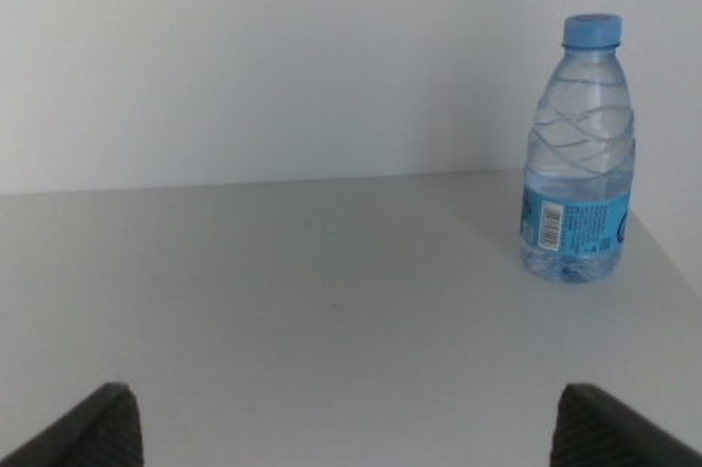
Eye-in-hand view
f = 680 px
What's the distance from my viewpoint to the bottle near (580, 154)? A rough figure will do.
0.41 m.
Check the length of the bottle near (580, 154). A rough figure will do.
0.16 m.
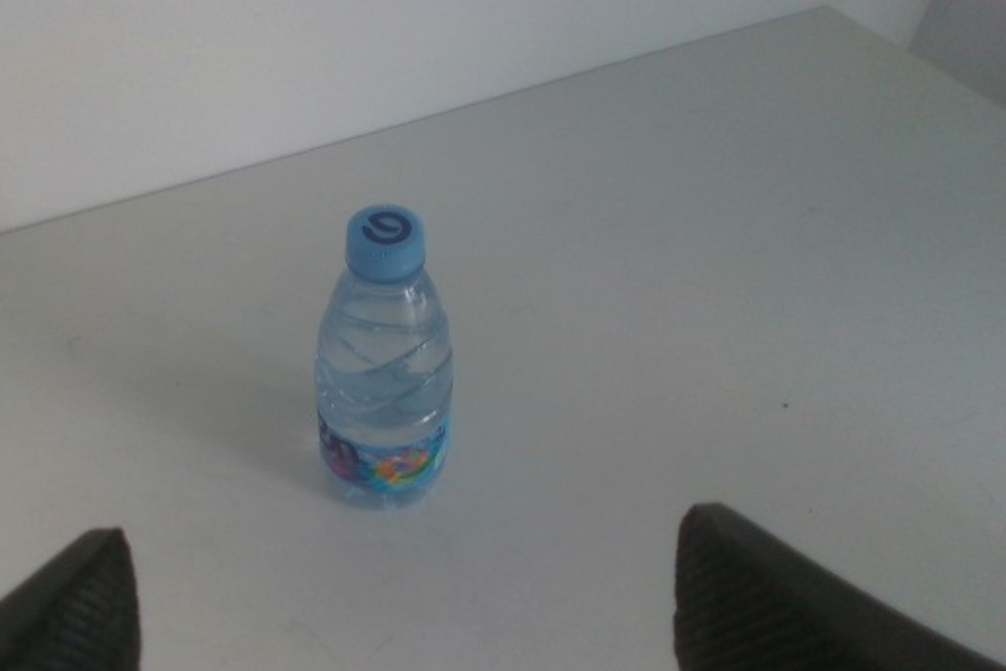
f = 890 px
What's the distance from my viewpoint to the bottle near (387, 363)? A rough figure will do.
0.36 m.
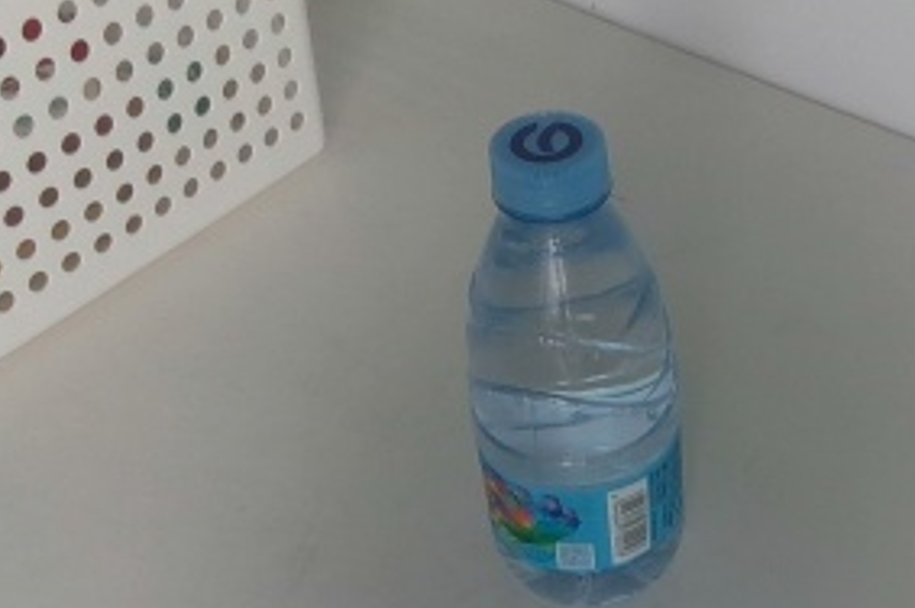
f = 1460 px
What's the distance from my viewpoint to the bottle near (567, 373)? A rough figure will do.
0.41 m.
